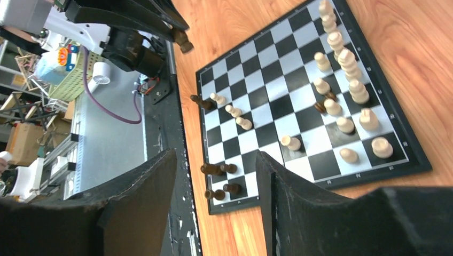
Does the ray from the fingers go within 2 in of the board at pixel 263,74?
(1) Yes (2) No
(2)
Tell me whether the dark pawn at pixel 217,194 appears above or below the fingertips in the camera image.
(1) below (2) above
(1)
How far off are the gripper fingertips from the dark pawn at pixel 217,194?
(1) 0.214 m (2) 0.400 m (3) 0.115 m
(1)
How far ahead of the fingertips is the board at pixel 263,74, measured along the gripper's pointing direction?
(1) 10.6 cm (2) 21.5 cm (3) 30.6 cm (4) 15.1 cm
(2)
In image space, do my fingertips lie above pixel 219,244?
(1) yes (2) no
(1)
